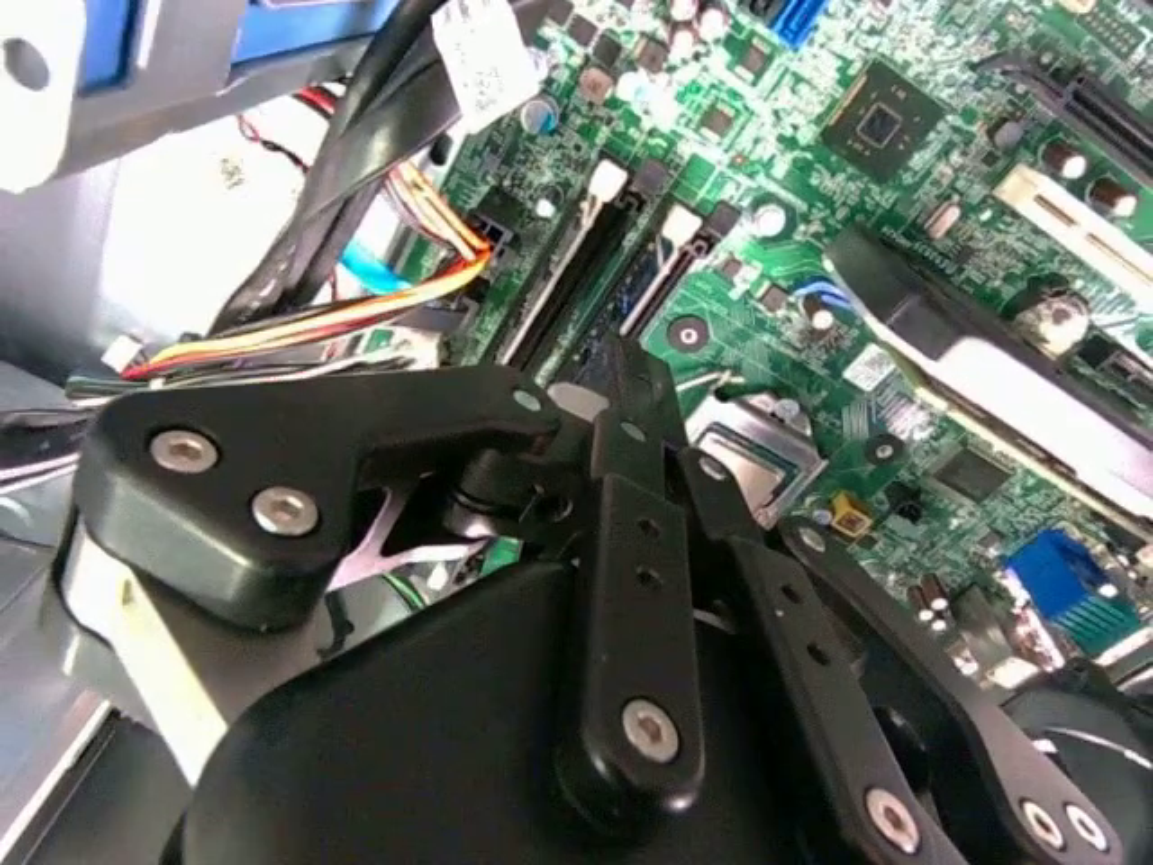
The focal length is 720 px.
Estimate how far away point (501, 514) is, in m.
0.114
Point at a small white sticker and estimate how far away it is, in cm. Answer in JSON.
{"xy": [481, 49], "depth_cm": 10.6}
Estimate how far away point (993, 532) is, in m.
0.238
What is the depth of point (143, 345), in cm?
23.9
